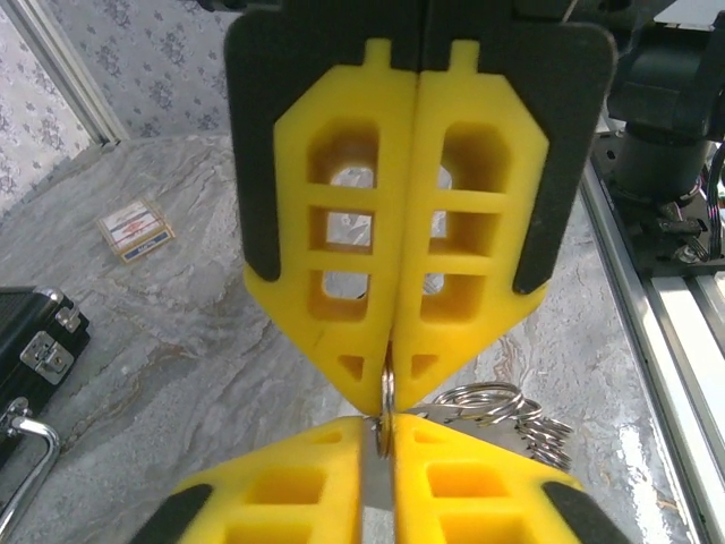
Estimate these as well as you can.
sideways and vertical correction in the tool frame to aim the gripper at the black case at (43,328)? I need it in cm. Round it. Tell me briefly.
Shift 26 centimeters to the left and 12 centimeters down.
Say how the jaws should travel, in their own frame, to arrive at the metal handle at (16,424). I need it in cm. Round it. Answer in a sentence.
It's 25 centimeters to the left, 16 centimeters down and 16 centimeters forward.
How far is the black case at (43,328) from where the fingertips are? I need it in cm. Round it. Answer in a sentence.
The distance separating the black case from the fingertips is 36 centimeters.
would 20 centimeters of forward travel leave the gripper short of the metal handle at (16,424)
No
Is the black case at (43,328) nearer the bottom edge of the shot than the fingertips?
No.
